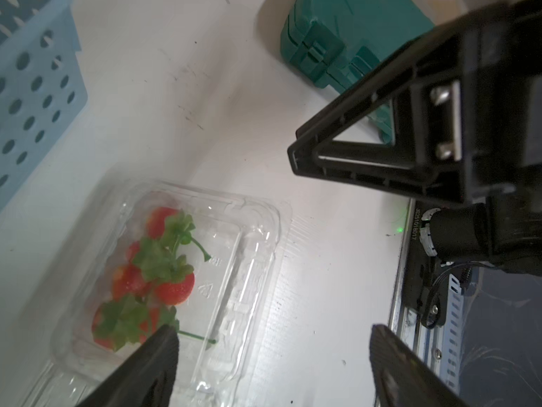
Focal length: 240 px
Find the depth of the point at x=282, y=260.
roughly 21.8 centimeters
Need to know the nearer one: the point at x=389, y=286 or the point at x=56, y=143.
the point at x=56, y=143
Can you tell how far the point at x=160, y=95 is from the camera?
roughly 19.6 centimeters
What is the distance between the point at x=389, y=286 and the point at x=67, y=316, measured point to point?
roughly 29.1 centimeters
